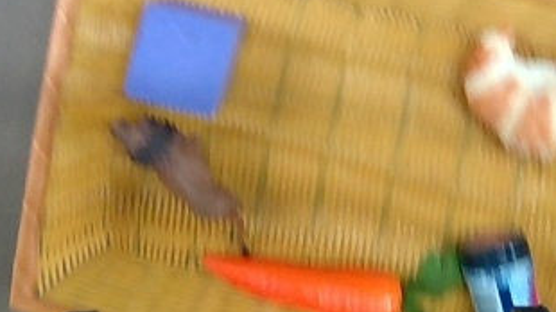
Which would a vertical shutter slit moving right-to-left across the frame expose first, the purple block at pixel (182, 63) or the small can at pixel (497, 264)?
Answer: the small can
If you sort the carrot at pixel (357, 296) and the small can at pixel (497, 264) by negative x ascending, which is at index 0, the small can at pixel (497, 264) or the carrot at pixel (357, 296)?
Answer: the small can
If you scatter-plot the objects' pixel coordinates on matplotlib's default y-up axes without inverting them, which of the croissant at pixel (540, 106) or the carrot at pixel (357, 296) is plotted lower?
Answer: the croissant
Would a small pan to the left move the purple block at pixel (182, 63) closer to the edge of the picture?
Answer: no
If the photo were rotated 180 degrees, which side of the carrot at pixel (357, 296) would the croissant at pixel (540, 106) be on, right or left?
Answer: left
